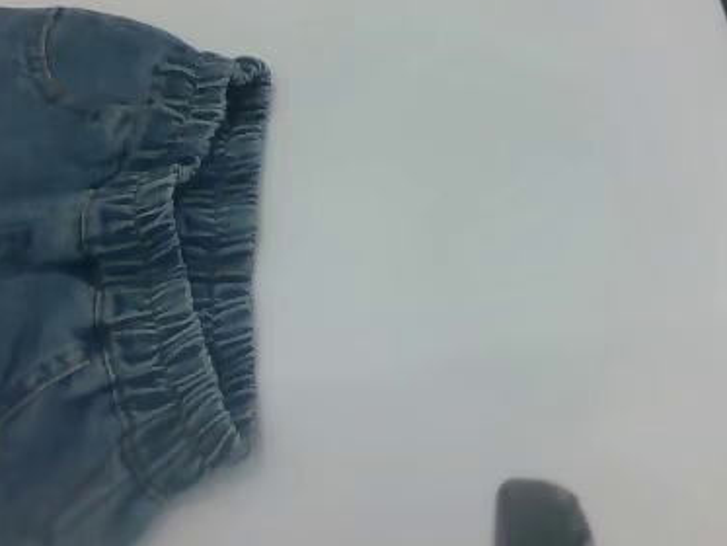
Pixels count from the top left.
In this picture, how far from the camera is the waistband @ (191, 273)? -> 51.2 cm
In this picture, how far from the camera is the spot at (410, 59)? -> 56.5 cm
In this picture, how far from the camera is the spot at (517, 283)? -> 49.6 cm
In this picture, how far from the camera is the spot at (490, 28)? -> 56.9 cm
